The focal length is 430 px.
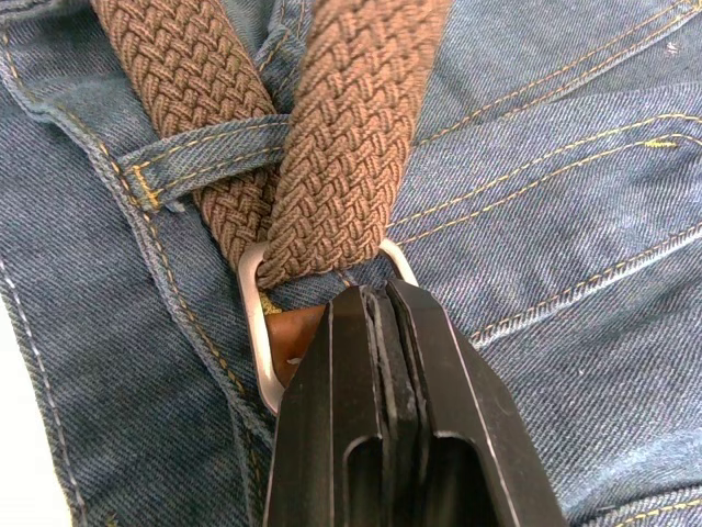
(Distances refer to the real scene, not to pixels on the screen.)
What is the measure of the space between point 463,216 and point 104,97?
98mm

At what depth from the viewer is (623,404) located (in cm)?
9.1

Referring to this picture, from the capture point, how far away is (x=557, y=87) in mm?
141

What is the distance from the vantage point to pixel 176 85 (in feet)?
0.34

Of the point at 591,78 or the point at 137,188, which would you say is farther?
the point at 591,78

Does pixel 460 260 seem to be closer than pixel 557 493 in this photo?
No

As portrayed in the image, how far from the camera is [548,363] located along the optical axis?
0.10 m

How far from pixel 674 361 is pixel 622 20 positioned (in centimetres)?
13.3

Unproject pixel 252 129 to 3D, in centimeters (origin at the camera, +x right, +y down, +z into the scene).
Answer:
(-2.3, -3.1, 10.2)

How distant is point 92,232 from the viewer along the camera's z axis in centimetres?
10.3

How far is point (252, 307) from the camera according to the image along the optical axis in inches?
3.54

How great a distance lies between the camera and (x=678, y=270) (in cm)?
11.2

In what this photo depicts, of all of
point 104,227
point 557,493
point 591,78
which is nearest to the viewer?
point 557,493

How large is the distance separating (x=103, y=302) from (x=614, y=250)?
126 mm

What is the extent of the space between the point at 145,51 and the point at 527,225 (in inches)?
4.15

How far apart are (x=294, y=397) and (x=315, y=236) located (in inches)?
1.64

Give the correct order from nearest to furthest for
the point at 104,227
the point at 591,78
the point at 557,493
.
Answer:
1. the point at 557,493
2. the point at 104,227
3. the point at 591,78

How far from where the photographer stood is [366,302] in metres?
0.08

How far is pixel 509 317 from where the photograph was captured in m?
0.10

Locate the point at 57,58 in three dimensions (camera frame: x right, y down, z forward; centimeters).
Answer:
(-7.9, -5.4, 11.5)

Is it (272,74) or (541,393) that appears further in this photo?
(272,74)

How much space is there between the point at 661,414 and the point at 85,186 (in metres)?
0.14

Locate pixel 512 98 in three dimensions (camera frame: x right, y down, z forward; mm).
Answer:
(51, -51, 135)
